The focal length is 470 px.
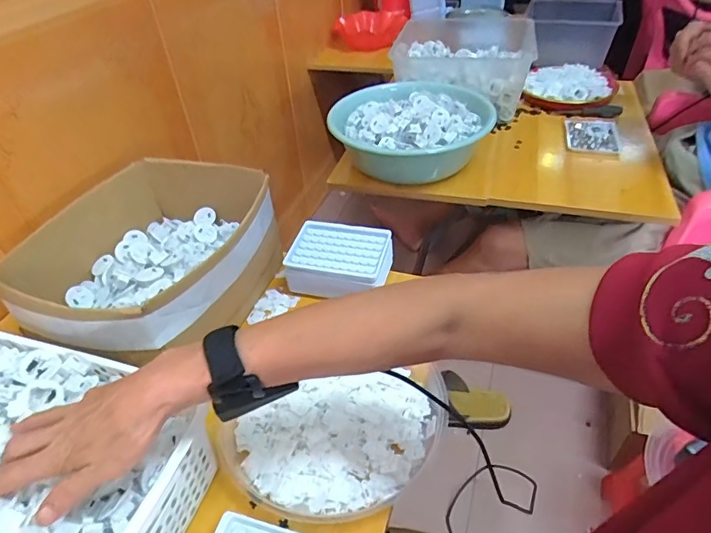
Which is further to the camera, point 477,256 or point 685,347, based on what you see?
point 477,256

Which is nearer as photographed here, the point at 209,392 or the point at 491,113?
the point at 209,392

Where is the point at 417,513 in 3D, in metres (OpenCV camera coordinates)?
(0.117, 0.466, 0.884)

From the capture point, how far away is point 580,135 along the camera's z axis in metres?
0.96

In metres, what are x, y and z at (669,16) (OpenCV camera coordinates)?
(0.934, -0.744, 1.392)

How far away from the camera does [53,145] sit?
0.69 m

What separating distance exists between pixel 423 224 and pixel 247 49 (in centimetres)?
70.4

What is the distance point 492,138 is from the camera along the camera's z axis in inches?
38.89

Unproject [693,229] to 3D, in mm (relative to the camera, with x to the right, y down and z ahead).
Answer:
(569, -63, 788)

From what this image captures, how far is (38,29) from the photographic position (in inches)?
25.40

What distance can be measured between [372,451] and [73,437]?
26.7cm

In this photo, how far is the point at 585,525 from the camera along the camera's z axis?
901 millimetres

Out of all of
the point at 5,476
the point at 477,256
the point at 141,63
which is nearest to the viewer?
the point at 5,476

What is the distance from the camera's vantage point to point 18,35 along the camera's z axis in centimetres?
62.2

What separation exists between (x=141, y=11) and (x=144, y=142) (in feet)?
0.69

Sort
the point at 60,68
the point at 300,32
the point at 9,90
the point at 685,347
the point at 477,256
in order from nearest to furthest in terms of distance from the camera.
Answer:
the point at 685,347
the point at 9,90
the point at 60,68
the point at 477,256
the point at 300,32

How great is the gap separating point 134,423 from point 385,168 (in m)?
0.60

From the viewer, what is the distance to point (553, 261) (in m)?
0.94

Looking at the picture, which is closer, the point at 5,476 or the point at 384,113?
the point at 5,476

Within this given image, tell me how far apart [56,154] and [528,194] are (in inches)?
33.60

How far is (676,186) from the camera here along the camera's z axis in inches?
35.83

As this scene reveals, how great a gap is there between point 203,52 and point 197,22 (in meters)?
0.06

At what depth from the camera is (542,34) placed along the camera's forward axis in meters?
1.39
